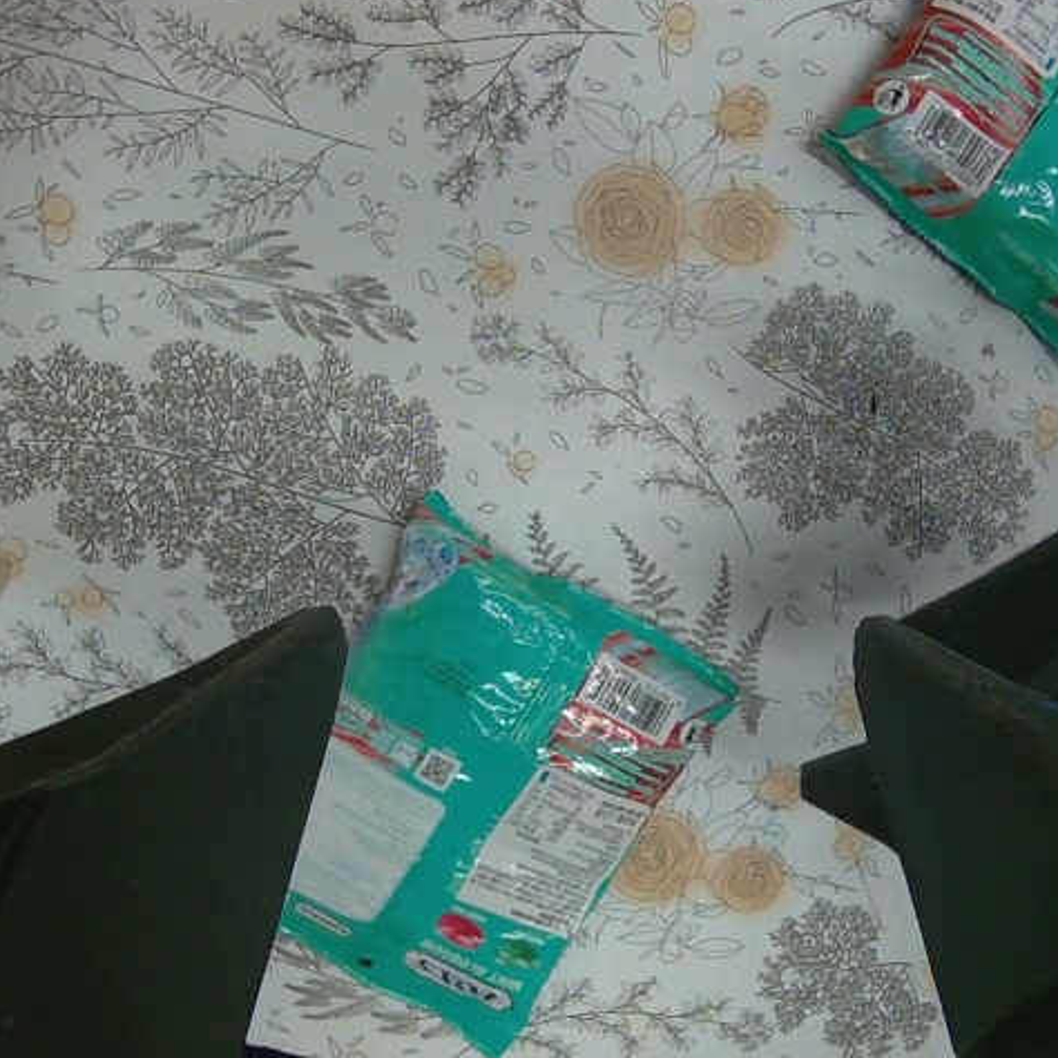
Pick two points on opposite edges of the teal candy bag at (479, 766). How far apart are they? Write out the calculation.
Physical size ~ 16.7 cm
Endpoints: (354, 975), (584, 592)
Apparent size = sqrt((584 - 354)**2 + (975 - 592)**2) = 447 px
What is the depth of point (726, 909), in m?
0.346
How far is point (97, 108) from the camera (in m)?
0.286
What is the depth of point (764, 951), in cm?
35.0
